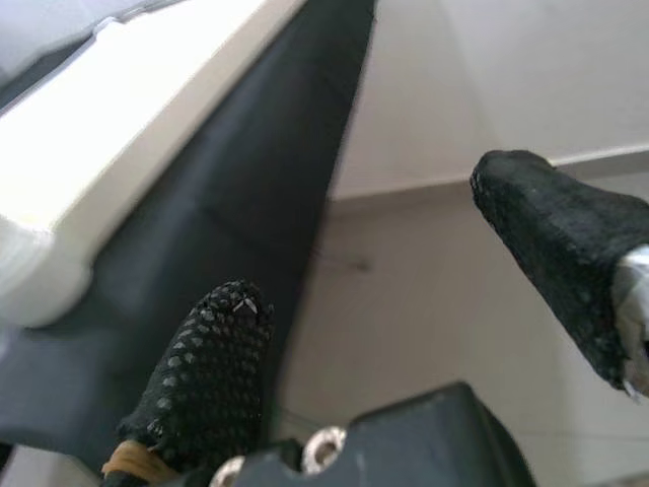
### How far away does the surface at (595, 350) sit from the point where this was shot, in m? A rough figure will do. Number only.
0.06

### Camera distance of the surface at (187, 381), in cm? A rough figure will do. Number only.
8

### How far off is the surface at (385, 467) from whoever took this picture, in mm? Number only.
45

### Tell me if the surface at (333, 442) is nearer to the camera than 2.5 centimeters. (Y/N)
N

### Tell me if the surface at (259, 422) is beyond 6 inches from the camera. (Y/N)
N

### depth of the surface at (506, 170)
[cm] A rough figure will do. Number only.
8

